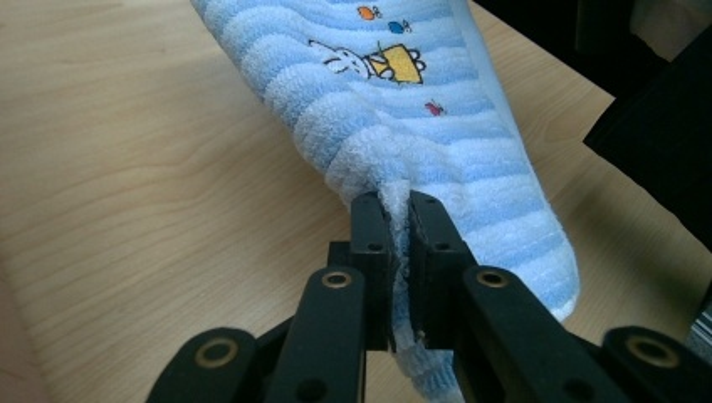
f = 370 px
I'd like the distance from the camera to the surface at column 400, row 44.
A. 11 cm B. 18 cm
B
How far does the camera sit from the table seen at column 151, row 193?
A. 12 cm B. 19 cm
B
Compute the depth of the small white rabbit seen at column 335, row 56 in camera coordinates.
A. 9 cm B. 16 cm
B
What's the range from the camera to the towel seen at column 435, row 143?
A. 15 cm B. 30 cm
A
How much further from the lens than the surface at column 47, row 329 is the surface at column 141, row 78?
A. 14 cm B. 3 cm C. 5 cm D. 9 cm
D
Report the depth value at the surface at column 402, row 311.
A. 5 cm B. 10 cm C. 19 cm
B
Of the surface at column 501, row 247 and the surface at column 424, row 356, which lies nearer to the camera?
A. the surface at column 501, row 247 B. the surface at column 424, row 356
B
I'd like the distance from the camera to the surface at column 118, row 286.
A. 6 cm B. 3 cm C. 16 cm D. 9 cm
C
